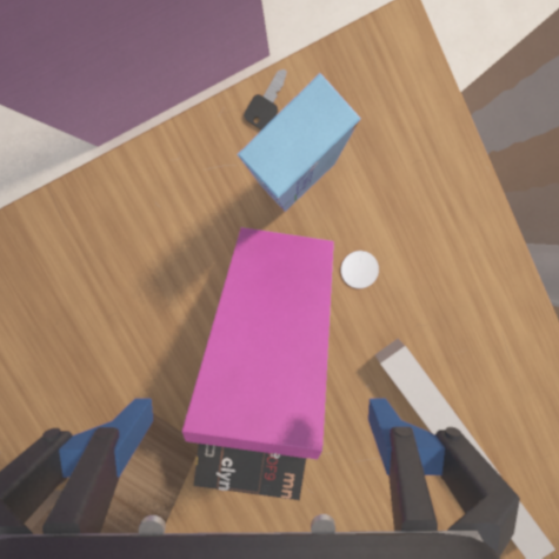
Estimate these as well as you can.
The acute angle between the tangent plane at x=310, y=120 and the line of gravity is 90 degrees.
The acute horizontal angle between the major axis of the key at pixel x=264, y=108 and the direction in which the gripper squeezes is 59 degrees.
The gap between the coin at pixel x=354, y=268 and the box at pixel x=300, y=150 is 5.1 centimetres.
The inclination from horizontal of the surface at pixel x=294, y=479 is 0 degrees.
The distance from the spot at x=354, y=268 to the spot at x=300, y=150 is 12.4 centimetres.
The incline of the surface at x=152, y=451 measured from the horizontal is 90 degrees.
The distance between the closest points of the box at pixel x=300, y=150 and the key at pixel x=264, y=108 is 2.3 centimetres.
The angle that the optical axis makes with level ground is 82 degrees.
